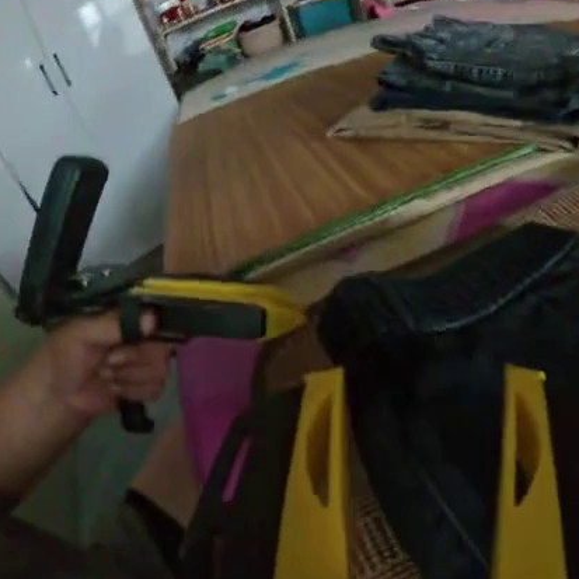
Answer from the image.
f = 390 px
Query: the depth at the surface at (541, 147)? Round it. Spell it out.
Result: Eighteen inches
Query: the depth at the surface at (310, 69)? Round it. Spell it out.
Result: Fifty-one inches
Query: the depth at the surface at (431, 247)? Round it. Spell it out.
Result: Sixteen inches
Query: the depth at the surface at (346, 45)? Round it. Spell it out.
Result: Fifty-eight inches
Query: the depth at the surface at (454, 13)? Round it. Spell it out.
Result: Fifty-nine inches
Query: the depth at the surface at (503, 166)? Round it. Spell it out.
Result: Eighteen inches
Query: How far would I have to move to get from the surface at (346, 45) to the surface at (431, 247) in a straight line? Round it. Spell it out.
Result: Fifty-six inches
